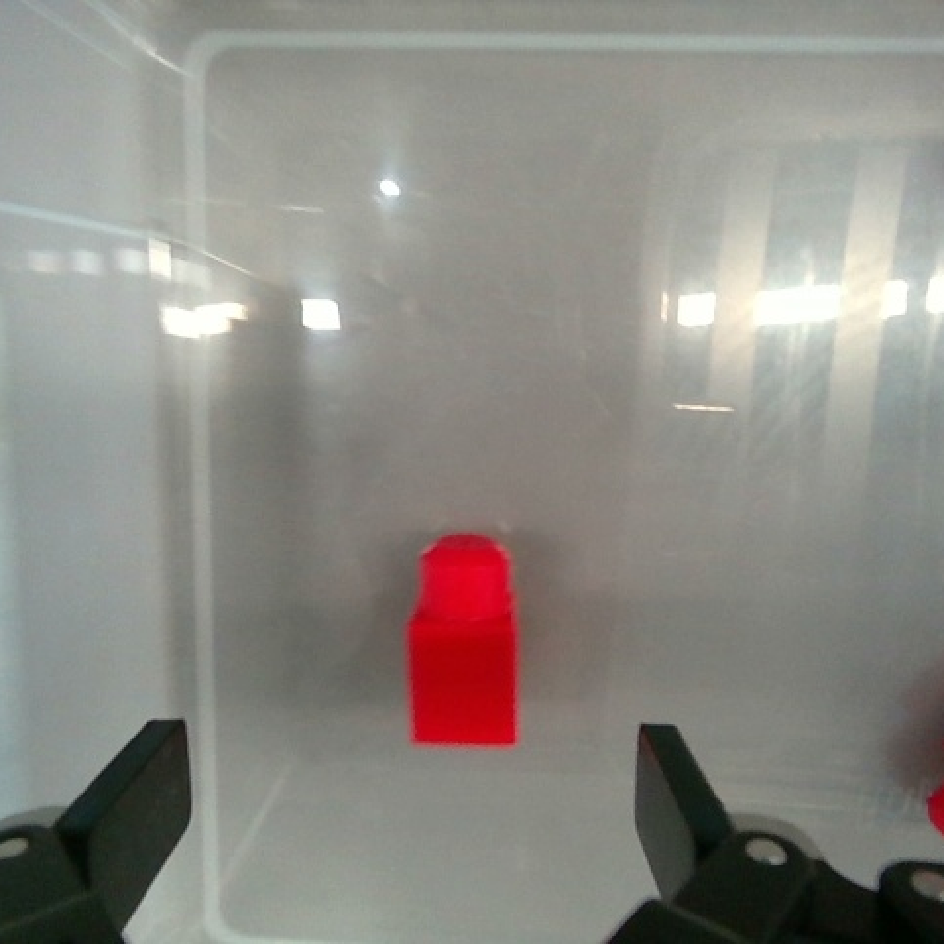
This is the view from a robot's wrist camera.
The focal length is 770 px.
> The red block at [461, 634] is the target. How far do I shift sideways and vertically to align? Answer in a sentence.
Aligning the claw with the red block at [461, 634] in the tool frame takes 10 mm right and 15 mm up.
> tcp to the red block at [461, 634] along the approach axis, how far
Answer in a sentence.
In the gripper's forward direction, the gap from the tips to the red block at [461, 634] measures 49 mm.
